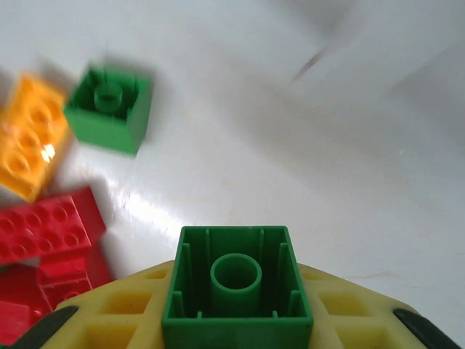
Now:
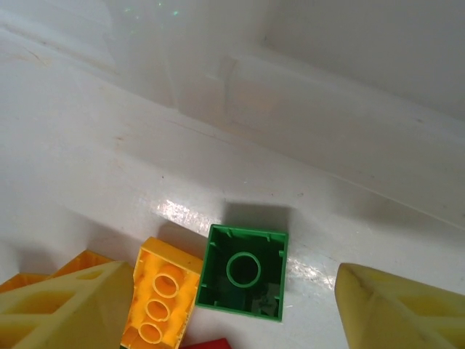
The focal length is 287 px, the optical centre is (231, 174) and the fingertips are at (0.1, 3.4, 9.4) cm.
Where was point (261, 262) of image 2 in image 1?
[124, 95]
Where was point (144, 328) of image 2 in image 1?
[12, 160]
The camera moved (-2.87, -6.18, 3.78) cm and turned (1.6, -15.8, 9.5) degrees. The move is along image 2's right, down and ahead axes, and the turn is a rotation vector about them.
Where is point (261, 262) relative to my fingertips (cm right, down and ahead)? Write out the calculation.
Match in image 1: (124, 95)
Lens distortion: small
Corrected for the turn = (124, 95) rotated by (-1.6, 15.8, -9.5) degrees = (198, 119)
Disparity in y = 119 - 262 = -143 px
Pixels from centre = 119 - 174 = -55 px
Depth = (focal length · move down - pixels from centre · move ahead) / disparity = (287 · (-6.18) - (-55) · 3.78) / (-143) = (-1773.66 - (-207.9)) / (-143) = -1565.76 / (-143) = 10.9 cm
Right of the camera = (x - centre x) · depth / focal length = (261 - 231) · 10.9 / 287 = 1.1 cm
Down from the camera = (y - centre y) · depth / focal length = (262 - 174) · 10.9 / 287 = 3.3 cm
Offset = (right, down, depth) - fingertips = (1.1, 3.3, 10.9) - (0.1, 3.4, 9.4) = (1.0, -0.1, 1.5) cm
Would the fingertips close on that exact spot? maybe
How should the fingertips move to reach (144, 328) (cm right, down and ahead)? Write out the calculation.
Match in image 1: (12, 160)
Lens distortion: small
Corrected for the turn = (12, 160) rotated by (-1.6, 15.8, -9.5) degrees = (119, 195)
Disparity in y = 195 - 328 = -133 px
Pixels from centre = 195 - 174 = 21 px
Depth = (focal length · move down - pixels from centre · move ahead) / disparity = (287 · (-6.18) - 21 · 3.78) / (-133) = (-1773.66 - 79.38) / (-133) = -1853.04 / (-133) = 13.9 cm
Right of the camera = (x - centre x) · depth / focal length = (144 - 231) · 13.9 / 287 = -4.2 cm
Down from the camera = (y - centre y) · depth / focal length = (328 - 174) · 13.9 / 287 = 7.5 cm
Offset = (right, down, depth) - fingertips = (-4.2, 7.5, 13.9) - (0.1, 3.4, 9.4) = (-4.3, 4.1, 4.5) cm
Would the fingertips close on that exact spot? no
